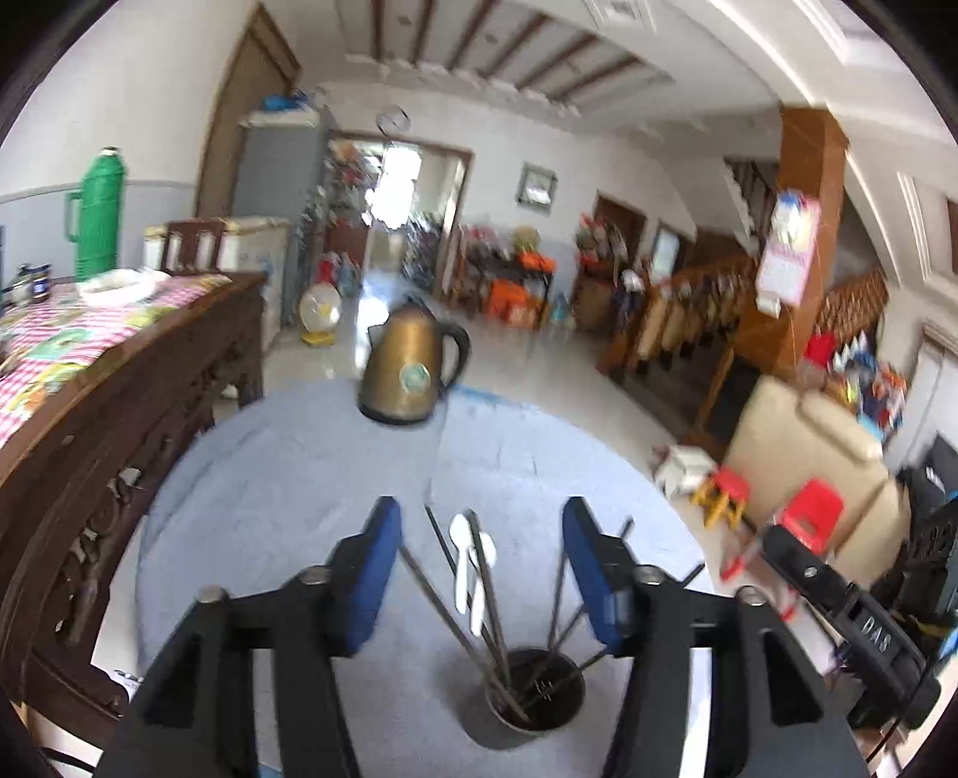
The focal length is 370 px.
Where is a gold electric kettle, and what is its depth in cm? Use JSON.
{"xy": [400, 387], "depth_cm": 64.7}
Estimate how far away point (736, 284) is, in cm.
298.3
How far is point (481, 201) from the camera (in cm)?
409.1
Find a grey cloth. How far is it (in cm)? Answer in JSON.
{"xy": [257, 503], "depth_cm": 42.3}
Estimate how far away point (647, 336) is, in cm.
305.0
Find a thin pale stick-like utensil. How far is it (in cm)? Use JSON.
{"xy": [414, 568], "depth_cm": 39.1}
